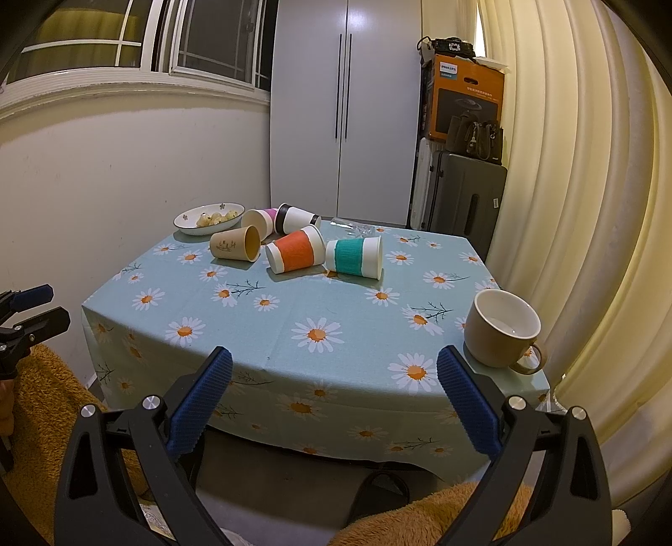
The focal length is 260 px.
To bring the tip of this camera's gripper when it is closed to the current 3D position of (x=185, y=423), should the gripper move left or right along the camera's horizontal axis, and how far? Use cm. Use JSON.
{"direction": "left", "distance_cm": 4.9}

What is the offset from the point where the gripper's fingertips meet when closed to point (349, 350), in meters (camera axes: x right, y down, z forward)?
(0.019, 0.052, 0.181)

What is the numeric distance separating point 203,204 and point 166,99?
1.845 feet

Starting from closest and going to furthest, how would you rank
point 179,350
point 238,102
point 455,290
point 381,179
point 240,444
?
point 179,350 < point 455,290 < point 240,444 < point 238,102 < point 381,179

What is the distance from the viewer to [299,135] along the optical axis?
1.579 meters

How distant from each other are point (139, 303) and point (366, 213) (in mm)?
1645

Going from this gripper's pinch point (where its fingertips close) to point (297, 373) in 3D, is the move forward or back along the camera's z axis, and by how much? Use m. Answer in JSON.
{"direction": "forward", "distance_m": 0.146}

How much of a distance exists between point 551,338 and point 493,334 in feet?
2.676

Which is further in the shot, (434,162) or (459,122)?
(434,162)

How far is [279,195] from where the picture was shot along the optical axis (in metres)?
1.832

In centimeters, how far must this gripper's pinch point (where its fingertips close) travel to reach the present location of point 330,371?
16.5

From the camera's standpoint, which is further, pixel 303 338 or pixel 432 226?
pixel 432 226

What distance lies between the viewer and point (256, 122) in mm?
1422

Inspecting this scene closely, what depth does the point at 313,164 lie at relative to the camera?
1676 millimetres

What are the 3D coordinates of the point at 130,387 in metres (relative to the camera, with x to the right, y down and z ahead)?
(-0.431, 0.232, 0.385)

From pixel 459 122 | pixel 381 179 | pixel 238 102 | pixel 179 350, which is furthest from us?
pixel 381 179

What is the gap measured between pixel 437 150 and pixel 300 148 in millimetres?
930

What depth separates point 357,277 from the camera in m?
0.457

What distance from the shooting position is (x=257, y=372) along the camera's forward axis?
10.93 inches

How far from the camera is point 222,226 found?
0.591 meters

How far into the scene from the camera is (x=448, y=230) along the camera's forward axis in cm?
126.0

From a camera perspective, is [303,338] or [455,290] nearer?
[303,338]

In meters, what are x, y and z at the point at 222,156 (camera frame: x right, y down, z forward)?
(-0.587, -0.653, 1.175)

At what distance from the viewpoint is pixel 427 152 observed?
1.362 metres

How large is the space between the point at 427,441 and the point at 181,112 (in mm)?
1289

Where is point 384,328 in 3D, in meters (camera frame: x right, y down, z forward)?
(0.071, 0.068, 0.345)

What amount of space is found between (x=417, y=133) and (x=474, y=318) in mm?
1593
